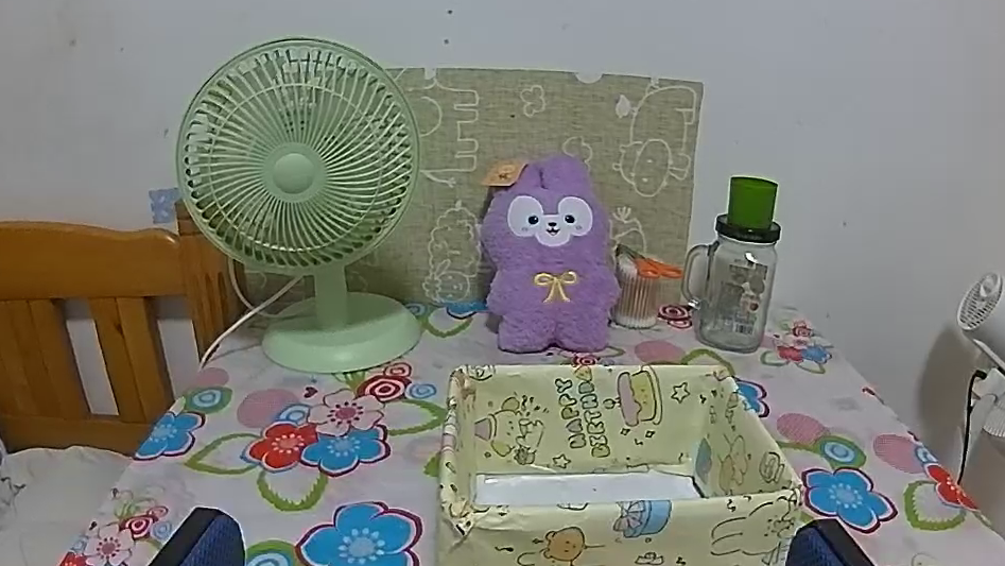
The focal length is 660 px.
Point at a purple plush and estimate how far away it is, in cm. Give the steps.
Location: (543, 229)
Edges: (492, 261), (611, 249)
Size in the image = sqrt((611 - 492)^2 + (261 - 249)^2) = 120 px
Real size: about 12.9 cm
Distance = focal length * real size / size in the image = 660 * 12.9 / 120 = 71.0 cm
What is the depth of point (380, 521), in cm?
43.8
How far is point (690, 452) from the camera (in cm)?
47.2
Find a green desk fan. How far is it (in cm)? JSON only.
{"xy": [295, 152], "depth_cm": 50.4}
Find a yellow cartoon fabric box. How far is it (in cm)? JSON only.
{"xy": [572, 550], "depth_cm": 32.0}
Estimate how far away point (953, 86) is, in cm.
71.5
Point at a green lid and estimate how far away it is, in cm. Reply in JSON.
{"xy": [749, 195], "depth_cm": 64.1}
